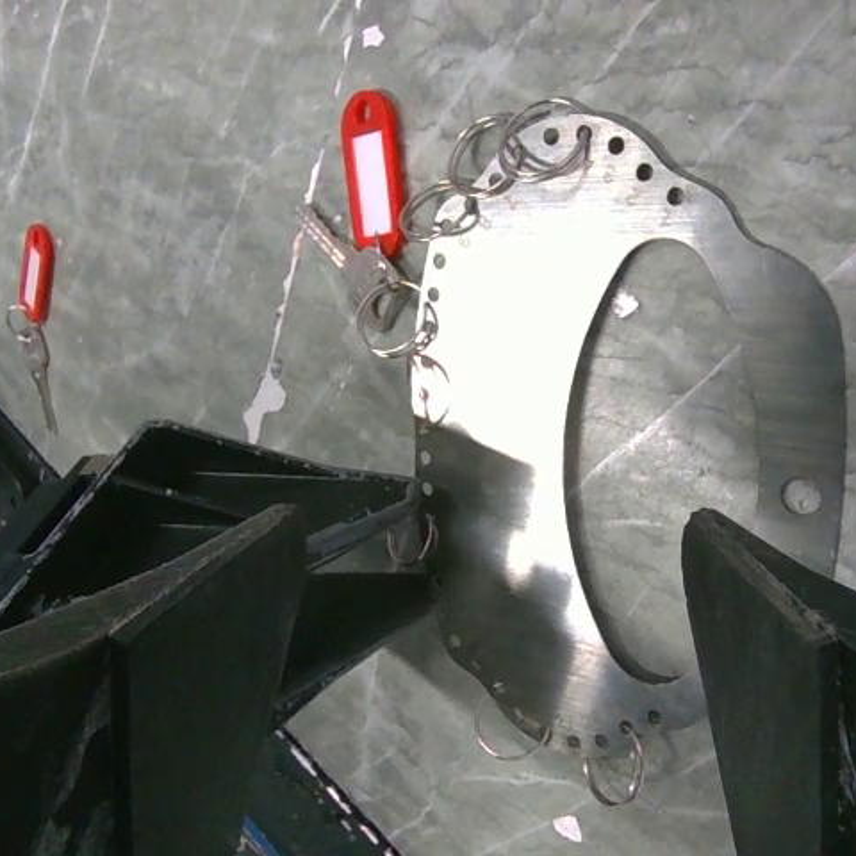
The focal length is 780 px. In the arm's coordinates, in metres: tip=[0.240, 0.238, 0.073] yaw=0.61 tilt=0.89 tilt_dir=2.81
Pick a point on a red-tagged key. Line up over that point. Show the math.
Red-tagged key: at (370, 125)
Where the gripper would land: (646, 459)
Offset right in the image: about -0.088 m
Offset up in the image: about 0.090 m
Image right, in the arm's axes = (cos(yaw), sin(yaw)) = (cos(0.61), sin(0.61)) = (0.820, 0.573)
Image up, in the arm's axes = (-sin(yaw), cos(yaw)) = (-0.573, 0.820)
Move = offset right * image right + offset up * image up = -0.088 * (0.820, 0.573) + 0.090 * (-0.573, 0.820) = (-0.124, 0.023) m
Goal = tip + move = (0.240, 0.238) + (-0.124, 0.023) = (0.116, 0.261) m
Length of the move = sqrt((-0.124)^2 + 0.023^2) = 0.126 m
Lined up before moving (within 0.02 m)? 0.126 >= 0.02, so no
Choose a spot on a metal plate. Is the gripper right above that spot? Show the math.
Metal plate: at (518, 277)
Where the gripper would land: (646, 459)
Offset right in the image: about -0.039 m
Offset up in the image: about 0.046 m
Image right, in the arm's axes = (cos(yaw), sin(yaw)) = (cos(0.61), sin(0.61)) = (0.820, 0.573)
Image up, in the arm's axes = (-sin(yaw), cos(yaw)) = (-0.573, 0.820)
Move = offset right * image right + offset up * image up = -0.039 * (0.820, 0.573) + 0.046 * (-0.573, 0.820) = (-0.058, 0.015) m
Goal = tip + move = (0.240, 0.238) + (-0.058, 0.015) = (0.182, 0.253) m
Length of the move = sqrt((-0.058)^2 + 0.015^2) = 0.060 m
Lined up (within 0.02 m)? 0.060 >= 0.02, so no
